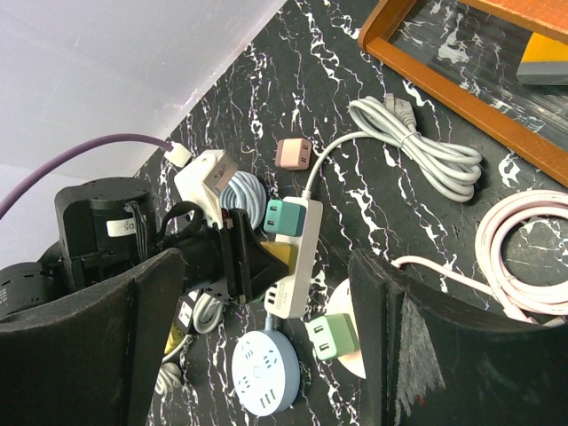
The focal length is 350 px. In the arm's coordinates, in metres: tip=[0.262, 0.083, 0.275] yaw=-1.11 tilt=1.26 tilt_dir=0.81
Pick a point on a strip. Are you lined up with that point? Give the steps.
Strip: at (306, 253)
Where the gripper would land if lowered straight down: (472, 276)
Error right in the image ~ -0.191 m
Error up in the image ~ 0.038 m
Image right, in the arm's axes = (cos(yaw), sin(yaw)) = (cos(-1.11), sin(-1.11)) = (0.445, -0.896)
Image up, in the arm's axes = (-sin(yaw), cos(yaw)) = (0.896, 0.445)
Move = error right * image right + error up * image up = -0.191 * (0.445, -0.896) + 0.038 * (0.896, 0.445) = (-0.051, 0.188) m
New position = tip + move = (0.262, 0.083) + (-0.051, 0.188) = (0.211, 0.271) m
Distance to move = sqrt((-0.051)**2 + 0.188**2) = 0.195 m
Lined up (within 0.02 m)? 0.195 >= 0.02, so no
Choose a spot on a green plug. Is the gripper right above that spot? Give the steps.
Green plug: at (333, 337)
Where the gripper would land if lowered straight down: (472, 276)
Error right in the image ~ -0.112 m
Error up in the image ~ -0.056 m
Image right, in the arm's axes = (cos(yaw), sin(yaw)) = (cos(-1.11), sin(-1.11)) = (0.445, -0.896)
Image up, in the arm's axes = (-sin(yaw), cos(yaw)) = (0.896, 0.445)
Move = error right * image right + error up * image up = -0.112 * (0.445, -0.896) + (-0.056) * (0.896, 0.445) = (-0.100, 0.075) m
New position = tip + move = (0.262, 0.083) + (-0.100, 0.075) = (0.162, 0.158) m
Distance to move = sqrt((-0.100)**2 + 0.075**2) = 0.125 m
Lined up (within 0.02 m)? 0.125 >= 0.02, so no
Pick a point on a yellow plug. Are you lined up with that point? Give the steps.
Yellow plug: at (286, 257)
Where the gripper would land if lowered straight down: (472, 276)
Error right in the image ~ -0.187 m
Error up in the image ~ 0.029 m
Image right, in the arm's axes = (cos(yaw), sin(yaw)) = (cos(-1.11), sin(-1.11)) = (0.445, -0.896)
Image up, in the arm's axes = (-sin(yaw), cos(yaw)) = (0.896, 0.445)
Move = error right * image right + error up * image up = -0.187 * (0.445, -0.896) + 0.029 * (0.896, 0.445) = (-0.057, 0.180) m
New position = tip + move = (0.262, 0.083) + (-0.057, 0.180) = (0.205, 0.263) m
Distance to move = sqrt((-0.057)**2 + 0.180**2) = 0.189 m
Lined up (within 0.02 m)? 0.189 >= 0.02, so no
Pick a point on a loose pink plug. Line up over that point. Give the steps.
Loose pink plug: at (293, 153)
Where the gripper would land if lowered straight down: (472, 276)
Error right in the image ~ -0.201 m
Error up in the image ~ 0.177 m
Image right, in the arm's axes = (cos(yaw), sin(yaw)) = (cos(-1.11), sin(-1.11)) = (0.445, -0.896)
Image up, in the arm's axes = (-sin(yaw), cos(yaw)) = (0.896, 0.445)
Move = error right * image right + error up * image up = -0.201 * (0.445, -0.896) + 0.177 * (0.896, 0.445) = (0.069, 0.259) m
New position = tip + move = (0.262, 0.083) + (0.069, 0.259) = (0.331, 0.342) m
Distance to move = sqrt(0.069**2 + 0.259**2) = 0.268 m
Lined up before moving (within 0.02 m)? 0.268 >= 0.02, so no
